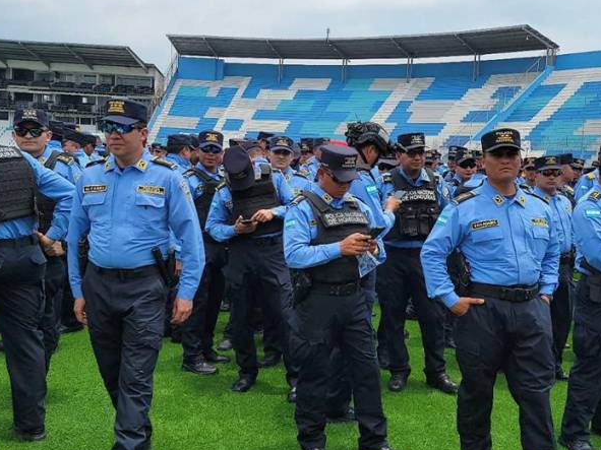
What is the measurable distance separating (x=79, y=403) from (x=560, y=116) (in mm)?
26781

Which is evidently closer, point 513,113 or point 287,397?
point 287,397

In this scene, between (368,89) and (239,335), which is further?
(368,89)

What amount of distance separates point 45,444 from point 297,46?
3356 cm

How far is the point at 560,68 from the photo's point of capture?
2939 centimetres

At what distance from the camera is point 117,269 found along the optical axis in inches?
137

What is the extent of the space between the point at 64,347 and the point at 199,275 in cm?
311

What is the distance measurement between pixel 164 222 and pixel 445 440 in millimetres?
2418

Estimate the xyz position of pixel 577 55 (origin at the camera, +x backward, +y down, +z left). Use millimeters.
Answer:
(-29130, -8794, -14325)

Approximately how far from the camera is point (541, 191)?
19.5ft

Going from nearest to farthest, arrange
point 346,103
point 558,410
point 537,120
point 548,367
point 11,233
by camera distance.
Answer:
point 548,367 → point 11,233 → point 558,410 → point 537,120 → point 346,103

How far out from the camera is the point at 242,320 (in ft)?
16.6

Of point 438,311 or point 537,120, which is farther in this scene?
point 537,120

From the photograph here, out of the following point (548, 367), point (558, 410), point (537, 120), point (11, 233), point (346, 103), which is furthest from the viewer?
point (346, 103)

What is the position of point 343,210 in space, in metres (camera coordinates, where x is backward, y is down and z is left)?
(-3.67, -0.09, -0.27)

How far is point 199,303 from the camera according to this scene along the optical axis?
5.50 metres

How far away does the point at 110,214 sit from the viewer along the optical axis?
351 cm

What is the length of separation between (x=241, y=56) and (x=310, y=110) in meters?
6.84

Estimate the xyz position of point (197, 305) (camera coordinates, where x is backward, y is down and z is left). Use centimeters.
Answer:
(-549, 73, 93)

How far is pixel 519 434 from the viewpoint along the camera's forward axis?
427 cm

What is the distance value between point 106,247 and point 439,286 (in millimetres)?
1915

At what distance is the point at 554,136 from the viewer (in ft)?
84.2

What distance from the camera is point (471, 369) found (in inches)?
130
